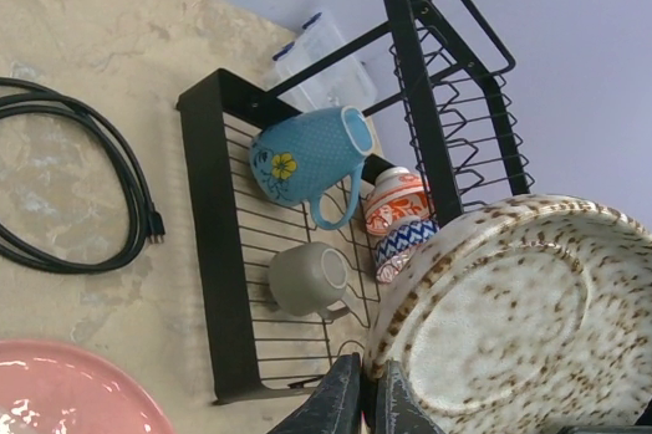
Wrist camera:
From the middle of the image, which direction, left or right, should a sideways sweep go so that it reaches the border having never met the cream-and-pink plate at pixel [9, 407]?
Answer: Right
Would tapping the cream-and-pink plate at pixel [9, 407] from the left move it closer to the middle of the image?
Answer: Yes
